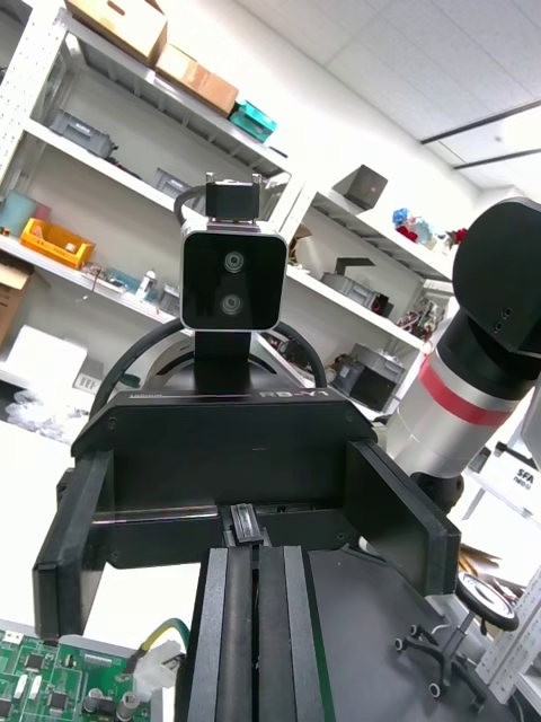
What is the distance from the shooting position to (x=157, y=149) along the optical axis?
2471 millimetres

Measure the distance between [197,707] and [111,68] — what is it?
2677 mm

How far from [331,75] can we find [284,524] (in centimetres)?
302.2

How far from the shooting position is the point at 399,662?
196.1cm

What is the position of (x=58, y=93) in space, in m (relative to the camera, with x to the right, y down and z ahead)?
(-1.074, -1.372, 2.251)

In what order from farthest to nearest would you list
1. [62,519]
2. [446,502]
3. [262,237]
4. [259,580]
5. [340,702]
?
1. [340,702]
2. [446,502]
3. [262,237]
4. [62,519]
5. [259,580]

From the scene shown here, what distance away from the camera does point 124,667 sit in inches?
13.77

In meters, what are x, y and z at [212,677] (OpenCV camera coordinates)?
(-0.009, 0.054, 0.074)

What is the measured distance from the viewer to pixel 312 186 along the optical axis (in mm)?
2377

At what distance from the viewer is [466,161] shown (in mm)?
2877

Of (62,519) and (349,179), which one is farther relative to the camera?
(349,179)

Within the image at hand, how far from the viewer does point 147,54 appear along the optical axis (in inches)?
76.98

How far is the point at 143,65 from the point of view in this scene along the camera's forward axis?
2.036m

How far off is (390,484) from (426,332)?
299.2cm

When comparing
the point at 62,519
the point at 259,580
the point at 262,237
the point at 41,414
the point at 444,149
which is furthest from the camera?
the point at 444,149

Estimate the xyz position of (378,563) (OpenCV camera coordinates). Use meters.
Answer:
(0.703, 1.292, 2.779)

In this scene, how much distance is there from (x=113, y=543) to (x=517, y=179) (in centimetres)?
331.7

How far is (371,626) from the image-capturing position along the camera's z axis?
2.112m

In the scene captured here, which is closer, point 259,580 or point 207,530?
point 259,580

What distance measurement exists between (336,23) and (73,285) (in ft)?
6.444

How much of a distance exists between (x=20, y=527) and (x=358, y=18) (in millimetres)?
2487

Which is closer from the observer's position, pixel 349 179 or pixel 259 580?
pixel 259 580

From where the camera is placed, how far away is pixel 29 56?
1.958 meters
